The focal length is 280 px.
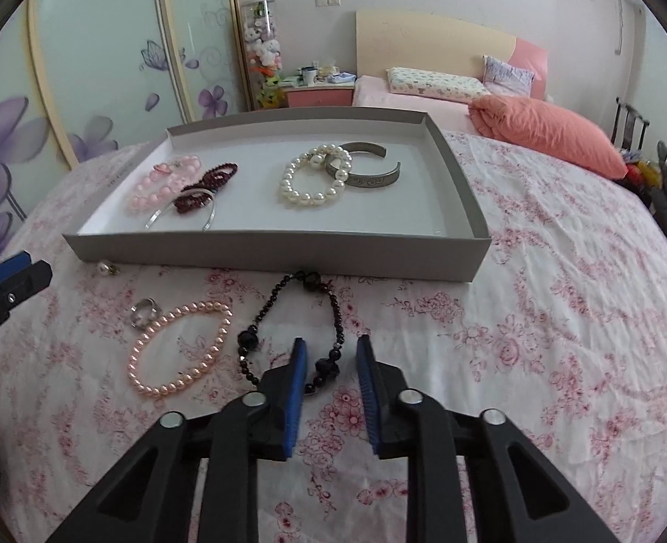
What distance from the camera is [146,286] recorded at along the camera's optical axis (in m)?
0.160

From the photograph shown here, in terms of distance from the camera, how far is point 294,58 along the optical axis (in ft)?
5.373

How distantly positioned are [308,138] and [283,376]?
0.860ft

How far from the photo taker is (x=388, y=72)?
1495mm

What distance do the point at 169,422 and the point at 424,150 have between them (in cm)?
28.8

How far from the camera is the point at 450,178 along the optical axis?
190mm

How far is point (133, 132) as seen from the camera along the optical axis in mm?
905

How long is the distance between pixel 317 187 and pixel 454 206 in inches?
4.19

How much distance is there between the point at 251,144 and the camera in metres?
0.280

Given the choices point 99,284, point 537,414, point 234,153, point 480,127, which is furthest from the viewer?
point 480,127

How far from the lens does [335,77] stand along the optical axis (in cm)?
157.8

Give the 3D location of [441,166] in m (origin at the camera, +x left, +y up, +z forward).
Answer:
(-0.092, 0.090, 0.212)

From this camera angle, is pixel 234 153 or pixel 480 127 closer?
pixel 234 153

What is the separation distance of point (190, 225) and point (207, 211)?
0.062 feet

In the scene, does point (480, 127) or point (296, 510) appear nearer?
point (296, 510)

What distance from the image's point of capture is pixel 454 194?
18.1 cm

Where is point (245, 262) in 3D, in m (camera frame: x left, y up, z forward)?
(0.051, 0.005, 0.156)

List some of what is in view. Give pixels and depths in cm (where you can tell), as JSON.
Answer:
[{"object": "black bead necklace", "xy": [297, 326]}, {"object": "pink pearl bracelet", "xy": [180, 348]}, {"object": "grey tray", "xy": [269, 254], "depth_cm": 14.7}, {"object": "metal cuff", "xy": [369, 169]}, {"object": "white pearl bracelet", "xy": [314, 177]}, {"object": "ring", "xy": [144, 320]}]
